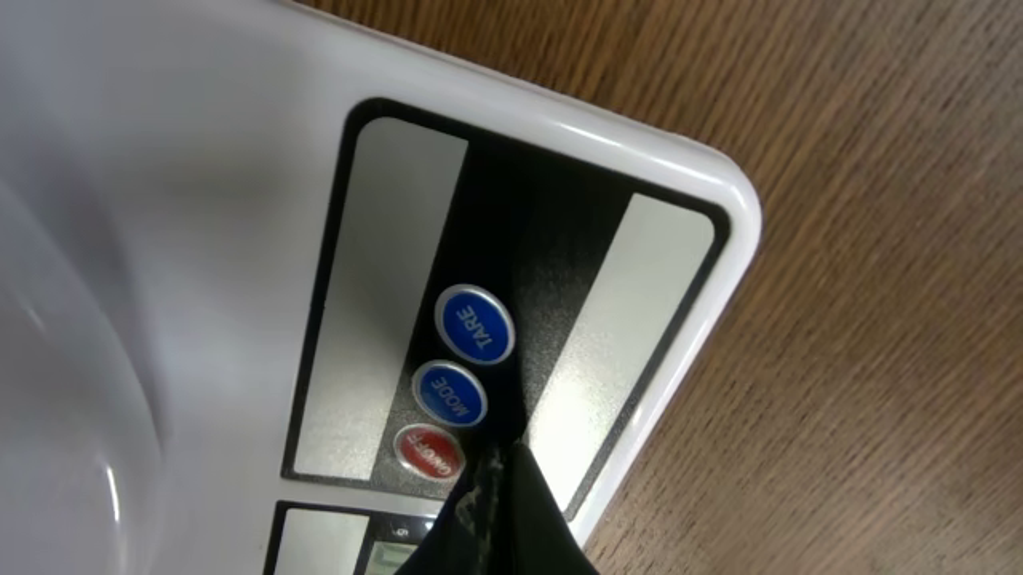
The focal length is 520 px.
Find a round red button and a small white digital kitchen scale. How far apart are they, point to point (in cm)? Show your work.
Round red button: at (429, 452), depth ≈ 9.2 cm
Small white digital kitchen scale: at (659, 288), depth ≈ 8.0 cm
Gap across the image ≈ 4.7 cm
Depth gap = 9.2 − 8.0 = 1.2 cm
Distance = √(gap across the image² + depth gap²) = √(4.7² + 1.2²) = 4.9 cm
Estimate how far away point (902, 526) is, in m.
0.12
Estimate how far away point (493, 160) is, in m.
0.07
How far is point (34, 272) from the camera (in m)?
0.07
